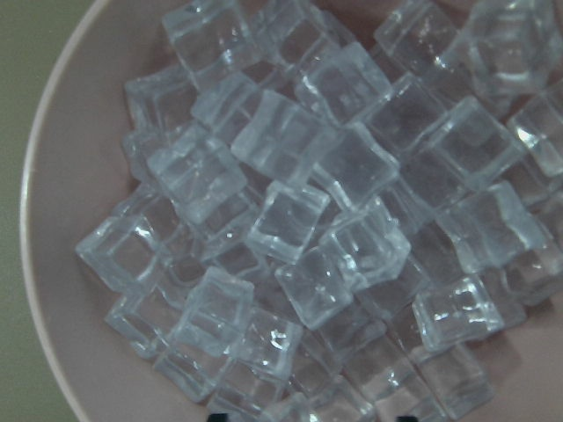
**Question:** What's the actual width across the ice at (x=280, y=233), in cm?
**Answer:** 1.9 centimetres

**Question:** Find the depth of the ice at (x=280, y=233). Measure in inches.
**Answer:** 5.7 inches

